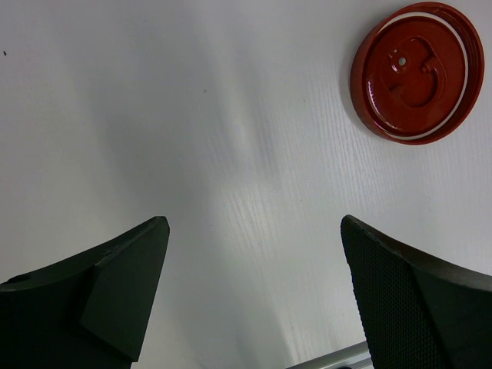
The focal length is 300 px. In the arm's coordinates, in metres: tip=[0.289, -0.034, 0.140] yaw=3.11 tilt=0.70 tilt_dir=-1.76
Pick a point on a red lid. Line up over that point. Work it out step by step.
Red lid: pixel (417, 71)
Spot straight below the gripper: (235, 182)
Error right in the image ≈ 0.166 m
Error up in the image ≈ 0.097 m
Image right, in the arm's axes = (cos(yaw), sin(yaw)) = (cos(3.11), sin(3.11)) = (-1.000, 0.032)
Image up, in the arm's axes = (-sin(yaw), cos(yaw)) = (-0.032, -1.000)
Move = error right * image right + error up * image up = 0.166 * (-1.000, 0.032) + 0.097 * (-0.032, -1.000) = (-0.169, -0.092) m
Goal = tip + move = (0.289, -0.034) + (-0.169, -0.092) = (0.120, -0.126) m
Length of the move = sqrt((-0.169)^2 + (-0.092)^2) = 0.192 m
Lined up before the move (within 0.02 m)? 0.192 >= 0.02, so no
